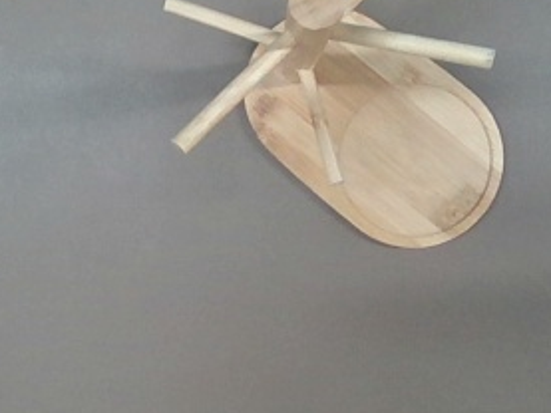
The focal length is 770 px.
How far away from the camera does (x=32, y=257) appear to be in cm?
62.2

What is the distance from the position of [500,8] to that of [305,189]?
0.684 feet

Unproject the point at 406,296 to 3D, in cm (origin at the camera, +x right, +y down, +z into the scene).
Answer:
(10.5, 7.3, 62.6)

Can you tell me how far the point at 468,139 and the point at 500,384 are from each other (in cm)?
20.0

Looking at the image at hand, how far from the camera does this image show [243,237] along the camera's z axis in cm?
62.2

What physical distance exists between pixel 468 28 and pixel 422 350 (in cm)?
25.9

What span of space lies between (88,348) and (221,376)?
11.2cm

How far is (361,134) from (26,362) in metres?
0.33

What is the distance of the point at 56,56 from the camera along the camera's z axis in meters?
0.61

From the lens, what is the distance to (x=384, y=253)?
0.62m

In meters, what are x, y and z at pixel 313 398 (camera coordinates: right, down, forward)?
(0.031, 0.157, 0.632)

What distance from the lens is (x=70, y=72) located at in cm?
61.1

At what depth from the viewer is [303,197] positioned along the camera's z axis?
61.9cm

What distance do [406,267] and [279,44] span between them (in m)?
0.30

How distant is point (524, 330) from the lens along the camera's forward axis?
0.63 meters

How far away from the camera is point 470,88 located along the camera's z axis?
0.61 m

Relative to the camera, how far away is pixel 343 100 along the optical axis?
60.2 cm

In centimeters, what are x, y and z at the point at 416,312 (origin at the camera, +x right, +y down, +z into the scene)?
(11.3, 8.6, 62.7)
